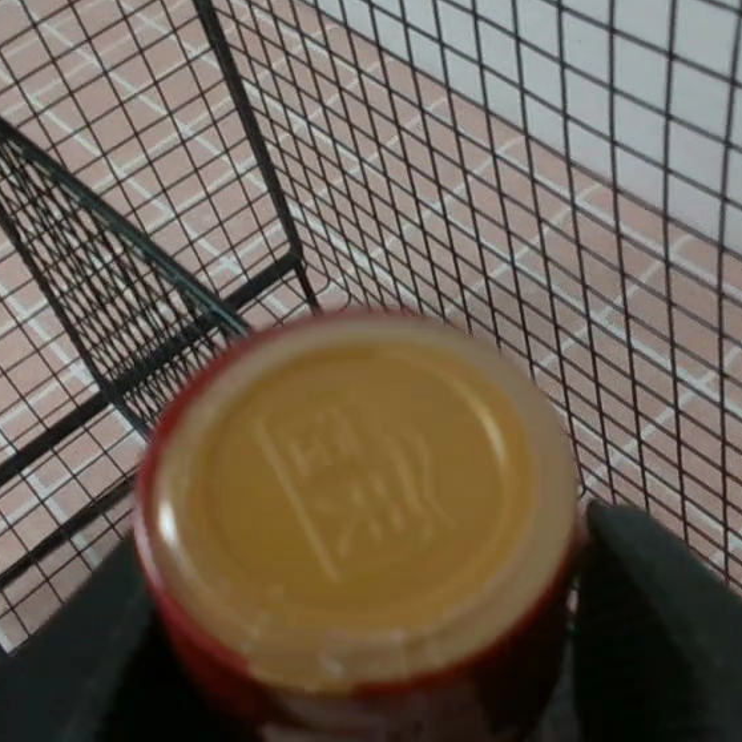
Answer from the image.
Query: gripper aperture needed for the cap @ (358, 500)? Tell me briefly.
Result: About 32 mm.
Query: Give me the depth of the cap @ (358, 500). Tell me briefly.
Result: It's 87 mm away.
